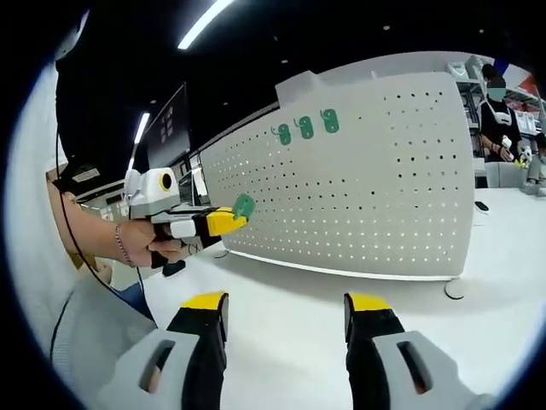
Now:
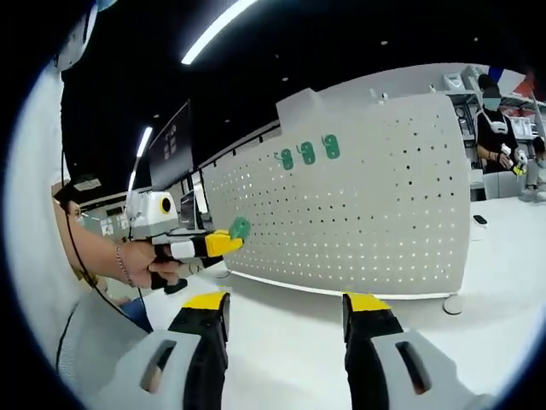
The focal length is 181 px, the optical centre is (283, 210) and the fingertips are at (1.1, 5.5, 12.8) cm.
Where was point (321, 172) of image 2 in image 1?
[319, 147]
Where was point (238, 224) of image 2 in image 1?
[241, 202]
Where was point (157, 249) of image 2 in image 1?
[156, 228]
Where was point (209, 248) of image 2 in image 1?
[211, 226]
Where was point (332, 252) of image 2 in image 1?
[331, 229]
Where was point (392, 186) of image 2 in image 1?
[393, 162]
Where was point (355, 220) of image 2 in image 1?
[355, 196]
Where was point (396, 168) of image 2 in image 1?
[397, 143]
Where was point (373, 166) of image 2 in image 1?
[372, 142]
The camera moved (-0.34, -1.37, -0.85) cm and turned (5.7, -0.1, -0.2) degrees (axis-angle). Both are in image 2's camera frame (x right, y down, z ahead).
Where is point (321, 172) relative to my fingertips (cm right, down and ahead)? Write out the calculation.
In image 1: (319, 147)
Lens distortion: small
Corrected for the turn = (319, 147) rotated by (-5.7, 0.1, 0.2) degrees = (318, 167)
Disparity in y = 167 − 172 = -5 px, too small to triangulate
Estimated depth ≈ 33.7 cm
Right of the camera = (x − centre x) × depth ÷ focal length = (321 − 283) × 33.7 ÷ 181 = 7.1 cm
Down from the camera = (y − centre y) × depth ÷ focal length = (172 − 210) × 33.7 ÷ 181 = -7.1 cm
From the fingertips = (right, down, depth) − fingertips = (7.1, -7.1, 33.7) − (1.1, 5.5, 12.8) = (6.0, -12.6, 20.9) cm
Would closing now pinch that exact spot? no
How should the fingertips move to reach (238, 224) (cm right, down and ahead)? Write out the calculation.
In image 1: (241, 202)
Lens distortion: small
Corrected for the turn = (241, 202) rotated by (-5.7, 0.1, 0.2) degrees = (241, 220)
Disparity in y = 220 − 224 = -4 px, too small to triangulate
Estimated depth ≈ 23.5 cm
Right of the camera ≈ -6.0 cm
Down from the camera ≈ 2.0 cm
From the fingertips = (right, down, depth) − fingertips = (-6.0, 2.0, 23.5) − (1.1, 5.5, 12.8) = (-7.1, -3.5, 10.7) cm
Would closing now pinch that exact spot? no
